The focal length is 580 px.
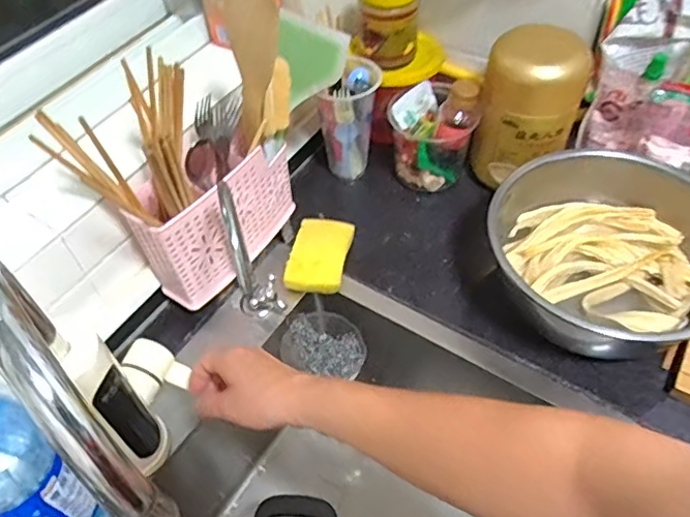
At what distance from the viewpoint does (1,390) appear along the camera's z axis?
17.57 inches

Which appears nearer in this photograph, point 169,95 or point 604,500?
point 604,500

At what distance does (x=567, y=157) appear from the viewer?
26.38 inches

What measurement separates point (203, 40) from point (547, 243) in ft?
1.567

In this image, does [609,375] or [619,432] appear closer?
[619,432]

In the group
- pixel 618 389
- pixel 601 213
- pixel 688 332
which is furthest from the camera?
pixel 601 213

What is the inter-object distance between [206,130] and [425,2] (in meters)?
0.365

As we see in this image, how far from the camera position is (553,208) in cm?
68.6

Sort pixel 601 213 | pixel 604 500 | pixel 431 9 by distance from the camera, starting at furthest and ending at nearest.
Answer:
pixel 431 9
pixel 601 213
pixel 604 500

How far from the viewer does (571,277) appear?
639 mm

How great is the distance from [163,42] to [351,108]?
0.241 meters

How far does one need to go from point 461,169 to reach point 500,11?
0.195 meters

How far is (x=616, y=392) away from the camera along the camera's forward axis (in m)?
0.598

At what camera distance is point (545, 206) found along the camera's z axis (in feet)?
2.261

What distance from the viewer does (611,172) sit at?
0.659 m

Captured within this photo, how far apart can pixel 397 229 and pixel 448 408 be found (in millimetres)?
478

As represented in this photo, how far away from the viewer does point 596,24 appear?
0.697 meters

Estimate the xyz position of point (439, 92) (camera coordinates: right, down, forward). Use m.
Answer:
(0.123, -0.219, 0.765)

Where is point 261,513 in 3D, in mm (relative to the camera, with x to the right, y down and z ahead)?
(-85, 257, 577)

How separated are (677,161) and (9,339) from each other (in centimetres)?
67.1

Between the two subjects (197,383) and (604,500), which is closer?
(604,500)

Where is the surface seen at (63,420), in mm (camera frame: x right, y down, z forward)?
(-121, 69, 243)

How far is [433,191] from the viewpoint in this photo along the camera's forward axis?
774 mm
